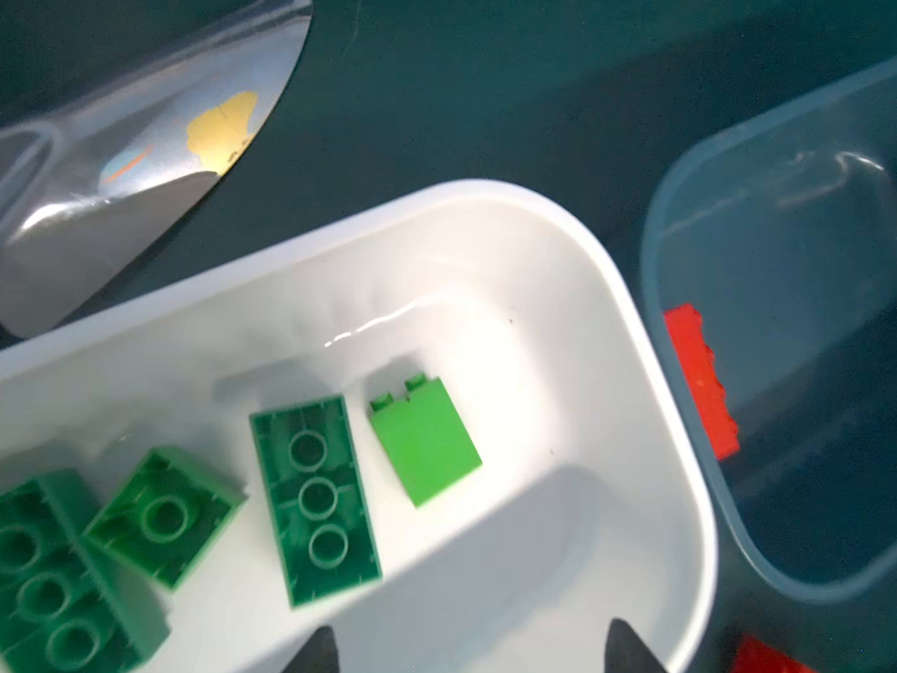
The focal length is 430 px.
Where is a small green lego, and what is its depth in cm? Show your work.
Position in the image: (419, 426)
Edges: (404, 398), (449, 485)
Size in the image = sqrt((449 - 404)**2 + (485 - 398)**2) = 98 px
Actual size ~ 3.6 cm
Distance = focal length * actual size / size in the image = 430 * 3.6 / 98 = 15.8 cm
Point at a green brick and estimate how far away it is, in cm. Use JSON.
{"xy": [72, 621], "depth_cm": 13.0}
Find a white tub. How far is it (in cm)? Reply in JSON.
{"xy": [466, 284], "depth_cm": 17.9}
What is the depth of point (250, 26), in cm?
17.0
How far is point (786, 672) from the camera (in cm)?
20.4
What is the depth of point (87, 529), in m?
0.132
